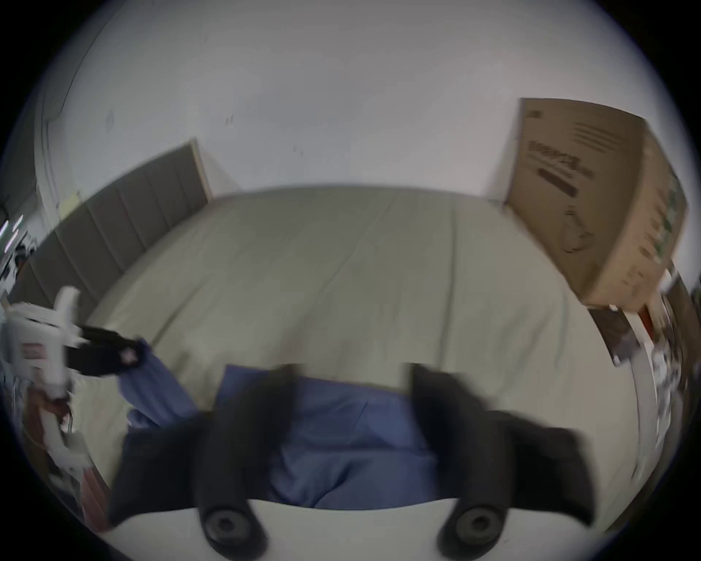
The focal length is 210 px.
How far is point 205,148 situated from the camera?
75.7 centimetres

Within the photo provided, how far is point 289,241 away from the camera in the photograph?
0.489m

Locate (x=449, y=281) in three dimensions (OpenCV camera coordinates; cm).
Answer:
(18.9, 0.0, 36.6)

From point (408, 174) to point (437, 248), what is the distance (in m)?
0.471

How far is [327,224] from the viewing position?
1.785ft

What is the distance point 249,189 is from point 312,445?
3.540ft

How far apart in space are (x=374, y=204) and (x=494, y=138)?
58.2cm

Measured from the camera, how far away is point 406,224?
0.532 meters

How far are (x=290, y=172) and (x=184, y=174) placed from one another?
55.3cm

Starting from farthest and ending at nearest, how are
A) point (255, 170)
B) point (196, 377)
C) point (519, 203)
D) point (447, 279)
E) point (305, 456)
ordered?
point (255, 170) > point (519, 203) > point (447, 279) > point (196, 377) > point (305, 456)

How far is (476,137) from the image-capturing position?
57.7 centimetres

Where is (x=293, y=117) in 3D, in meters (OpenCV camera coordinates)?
(-0.231, -0.660, 0.650)

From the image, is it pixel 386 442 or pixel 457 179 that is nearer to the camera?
pixel 386 442

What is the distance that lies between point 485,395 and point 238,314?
1.316ft

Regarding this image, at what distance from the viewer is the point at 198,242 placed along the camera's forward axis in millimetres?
529

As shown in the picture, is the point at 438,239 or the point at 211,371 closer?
the point at 211,371

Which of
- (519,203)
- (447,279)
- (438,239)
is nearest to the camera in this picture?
(447,279)

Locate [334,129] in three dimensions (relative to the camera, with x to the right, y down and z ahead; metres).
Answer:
(-0.062, -0.591, 0.673)

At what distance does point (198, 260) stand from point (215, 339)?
29.1 cm

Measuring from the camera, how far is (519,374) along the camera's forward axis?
21.8 cm

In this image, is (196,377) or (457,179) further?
(457,179)

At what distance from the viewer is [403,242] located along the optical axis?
46.8 cm

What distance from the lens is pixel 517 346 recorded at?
251 mm
